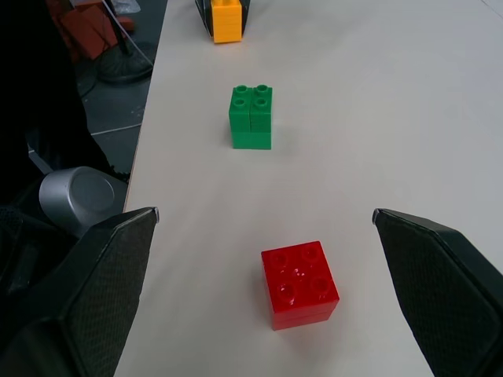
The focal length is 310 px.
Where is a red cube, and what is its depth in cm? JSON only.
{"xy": [302, 294], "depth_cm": 14.3}
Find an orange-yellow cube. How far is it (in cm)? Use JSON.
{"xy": [225, 31], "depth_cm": 34.0}
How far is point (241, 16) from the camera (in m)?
0.332
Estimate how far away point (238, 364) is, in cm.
15.8
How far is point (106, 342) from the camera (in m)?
0.066
